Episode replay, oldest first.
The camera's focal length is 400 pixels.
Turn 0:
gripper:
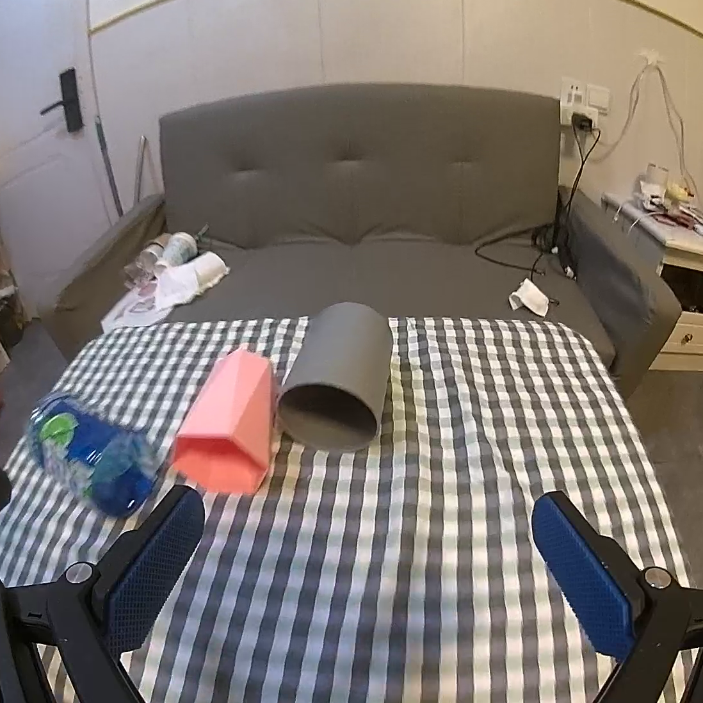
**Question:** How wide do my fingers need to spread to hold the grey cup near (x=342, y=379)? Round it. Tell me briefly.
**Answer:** Looks like 0.07 m.

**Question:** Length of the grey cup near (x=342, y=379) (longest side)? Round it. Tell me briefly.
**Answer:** It measures roughly 0.12 m.

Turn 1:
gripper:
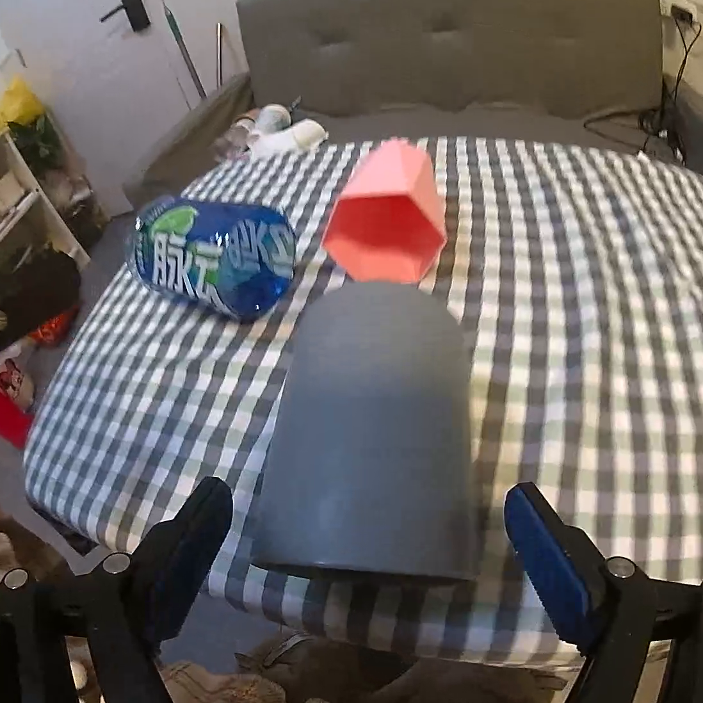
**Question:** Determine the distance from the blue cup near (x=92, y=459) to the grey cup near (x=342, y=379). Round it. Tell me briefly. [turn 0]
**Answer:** Around 0.17 m.

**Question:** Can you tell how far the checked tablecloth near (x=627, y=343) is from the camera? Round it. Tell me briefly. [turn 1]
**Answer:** Maybe 0.18 m.

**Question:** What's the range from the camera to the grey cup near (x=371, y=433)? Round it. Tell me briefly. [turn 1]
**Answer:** Around 0.11 m.

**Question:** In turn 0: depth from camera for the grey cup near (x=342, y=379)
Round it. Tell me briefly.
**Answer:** 0.24 m, roughly.

